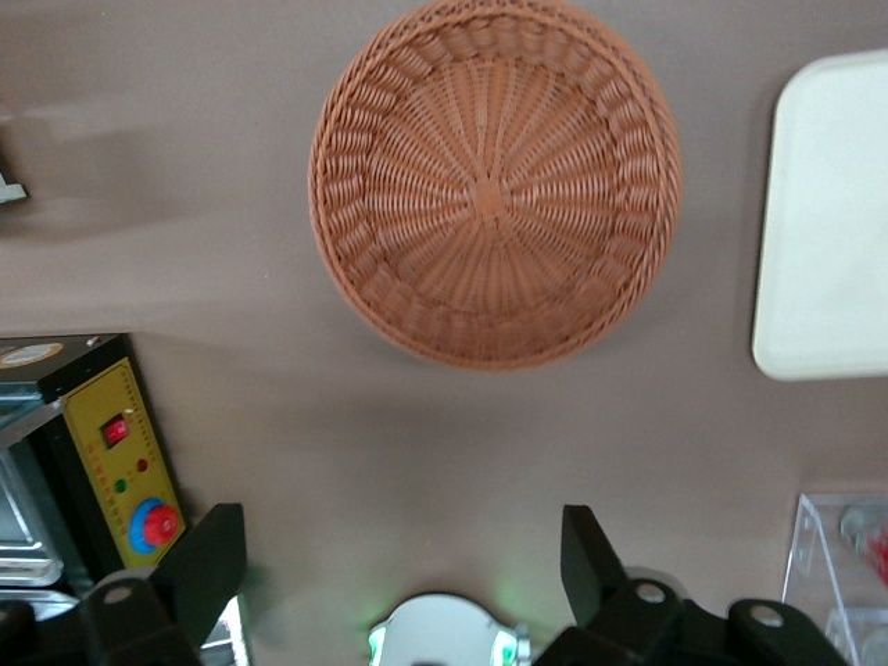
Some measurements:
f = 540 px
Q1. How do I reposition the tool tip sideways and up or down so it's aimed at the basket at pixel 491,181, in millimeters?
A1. 51 to the right and 137 up

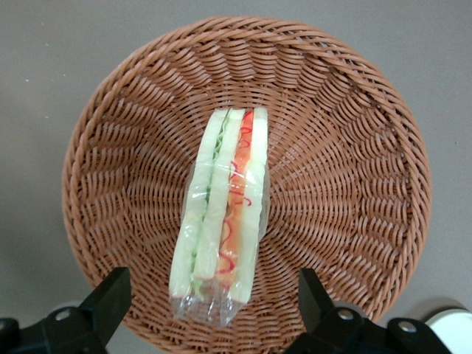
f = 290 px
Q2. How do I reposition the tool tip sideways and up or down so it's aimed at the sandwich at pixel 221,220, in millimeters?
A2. 2 to the right and 26 up

